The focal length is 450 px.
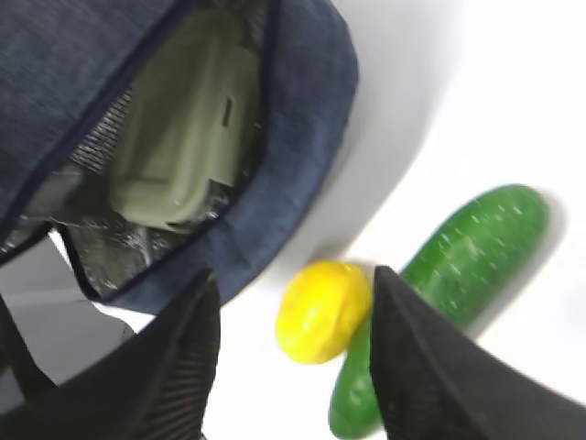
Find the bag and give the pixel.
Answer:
[302, 120]

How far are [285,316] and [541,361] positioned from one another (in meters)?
0.136

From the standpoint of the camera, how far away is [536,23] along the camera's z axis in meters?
0.240

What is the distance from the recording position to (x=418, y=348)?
0.262 feet

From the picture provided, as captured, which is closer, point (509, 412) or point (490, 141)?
point (509, 412)

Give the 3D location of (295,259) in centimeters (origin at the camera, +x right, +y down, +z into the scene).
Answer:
(0.0, 4.2, 33.2)

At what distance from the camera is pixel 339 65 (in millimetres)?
246

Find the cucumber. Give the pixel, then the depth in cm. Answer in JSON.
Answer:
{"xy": [458, 266], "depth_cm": 21.4}

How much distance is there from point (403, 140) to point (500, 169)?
0.207 ft

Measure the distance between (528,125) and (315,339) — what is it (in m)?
0.163

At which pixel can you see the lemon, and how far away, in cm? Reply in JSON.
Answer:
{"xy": [322, 311], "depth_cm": 25.6}

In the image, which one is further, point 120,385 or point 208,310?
point 208,310

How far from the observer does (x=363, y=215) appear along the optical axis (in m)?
0.298

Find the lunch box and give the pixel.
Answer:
[184, 137]

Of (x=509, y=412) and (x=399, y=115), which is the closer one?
(x=509, y=412)

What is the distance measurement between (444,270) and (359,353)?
6.5 centimetres

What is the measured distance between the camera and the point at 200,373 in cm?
9.9

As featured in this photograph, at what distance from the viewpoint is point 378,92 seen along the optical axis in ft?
0.992

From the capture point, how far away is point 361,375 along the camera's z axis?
0.766 ft

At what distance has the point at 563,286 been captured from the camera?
215 millimetres

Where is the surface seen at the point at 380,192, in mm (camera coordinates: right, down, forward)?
(55, -7, 291)
